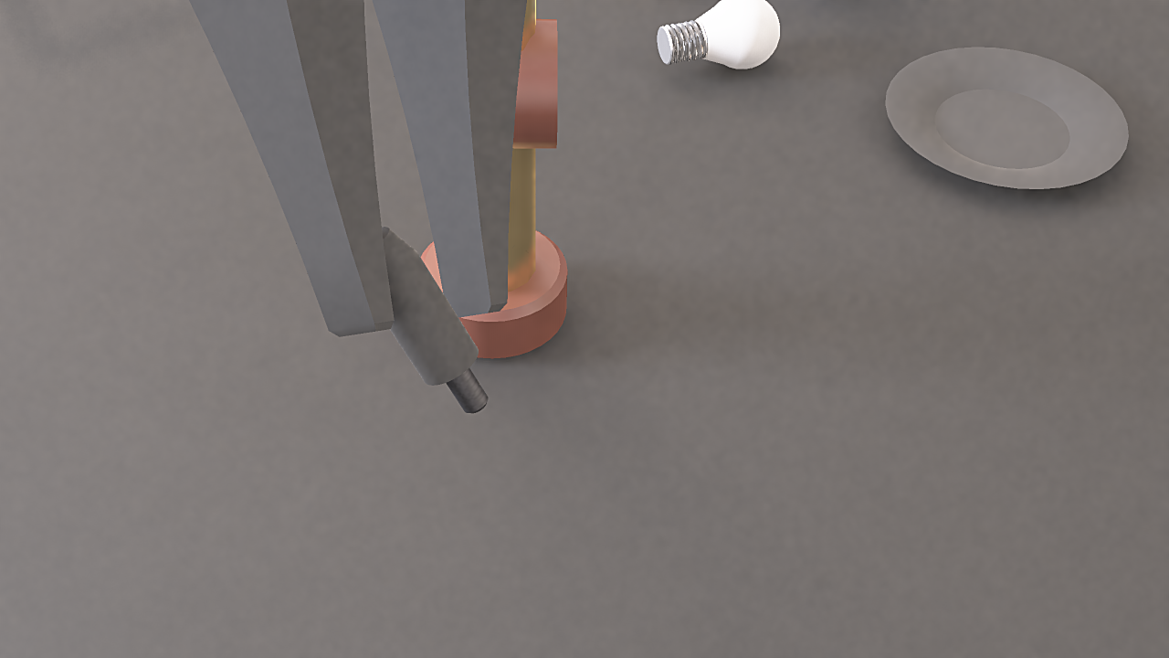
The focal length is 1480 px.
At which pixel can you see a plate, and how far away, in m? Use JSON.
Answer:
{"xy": [1006, 118], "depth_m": 0.955}

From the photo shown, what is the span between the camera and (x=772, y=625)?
0.676 metres

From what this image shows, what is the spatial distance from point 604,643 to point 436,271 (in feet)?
0.753

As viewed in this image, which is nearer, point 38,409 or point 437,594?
point 437,594

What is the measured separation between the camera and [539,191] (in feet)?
2.943

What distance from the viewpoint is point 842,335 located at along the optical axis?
0.813 metres

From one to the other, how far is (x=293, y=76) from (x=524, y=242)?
1.674ft

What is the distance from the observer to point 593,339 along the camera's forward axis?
80.6cm

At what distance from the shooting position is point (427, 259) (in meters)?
0.798

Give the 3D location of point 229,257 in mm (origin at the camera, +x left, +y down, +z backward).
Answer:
(203, -41, -847)

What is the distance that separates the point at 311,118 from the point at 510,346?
530 millimetres

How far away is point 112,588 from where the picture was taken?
682 millimetres

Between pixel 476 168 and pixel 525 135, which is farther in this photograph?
pixel 525 135

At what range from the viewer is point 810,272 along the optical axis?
2.788 feet

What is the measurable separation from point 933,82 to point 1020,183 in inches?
4.48

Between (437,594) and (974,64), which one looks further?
(974,64)

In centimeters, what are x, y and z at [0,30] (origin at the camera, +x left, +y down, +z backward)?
(39.7, -20.3, -100.8)

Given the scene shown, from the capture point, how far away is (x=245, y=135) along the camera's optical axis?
93.0 cm
